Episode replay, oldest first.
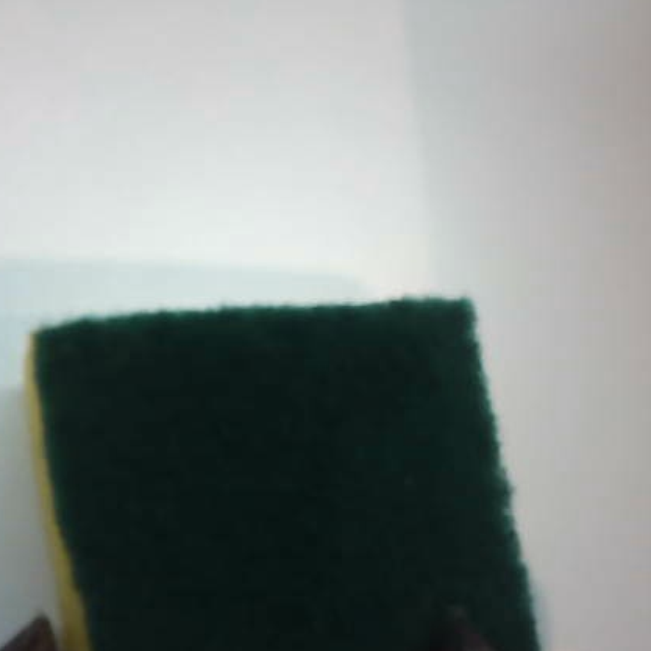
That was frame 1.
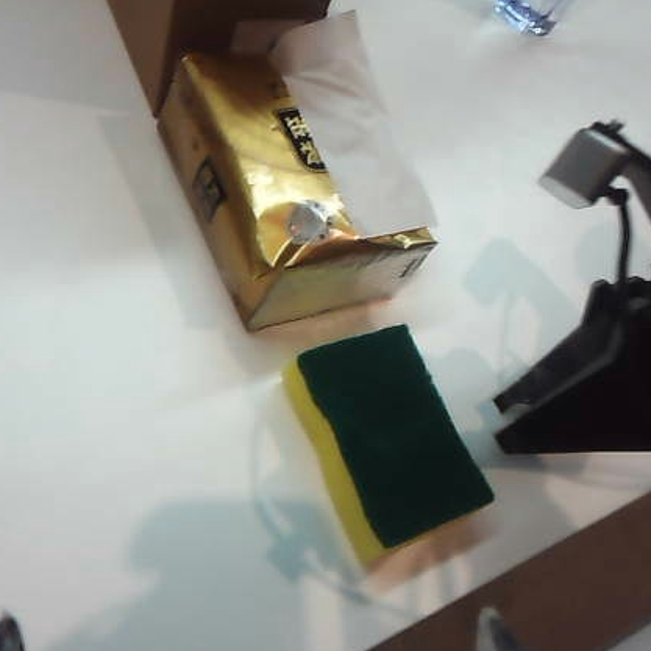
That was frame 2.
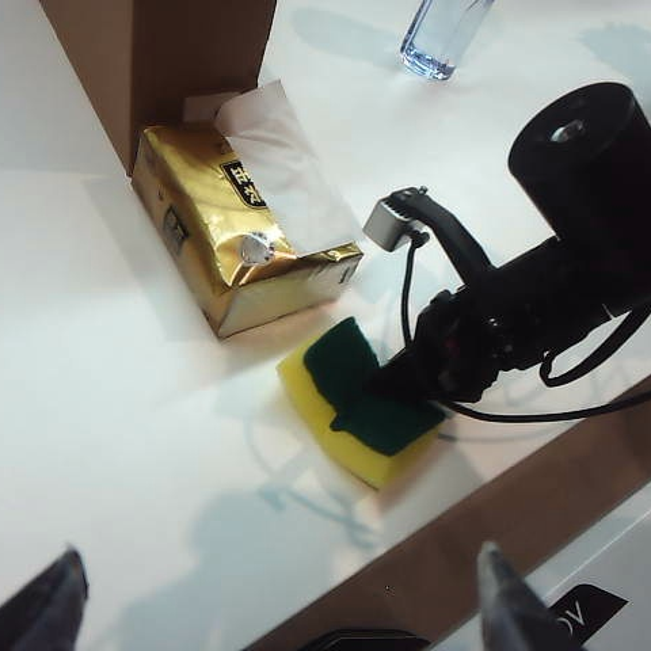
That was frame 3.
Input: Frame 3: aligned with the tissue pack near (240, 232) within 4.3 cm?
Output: no
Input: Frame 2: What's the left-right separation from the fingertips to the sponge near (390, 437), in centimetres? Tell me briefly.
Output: It's 4.3 cm right.
